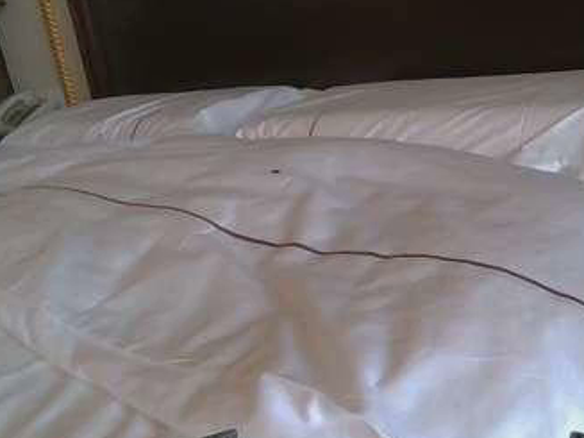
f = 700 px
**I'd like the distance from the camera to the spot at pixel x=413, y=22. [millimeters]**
approx. 1503 mm

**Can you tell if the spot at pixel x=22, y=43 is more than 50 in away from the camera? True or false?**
true

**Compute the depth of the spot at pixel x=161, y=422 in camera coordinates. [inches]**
approx. 16.9 in

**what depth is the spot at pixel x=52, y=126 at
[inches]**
approx. 72.2 in

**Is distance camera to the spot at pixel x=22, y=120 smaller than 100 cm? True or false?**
false

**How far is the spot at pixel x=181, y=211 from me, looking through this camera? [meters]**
approx. 0.726 m

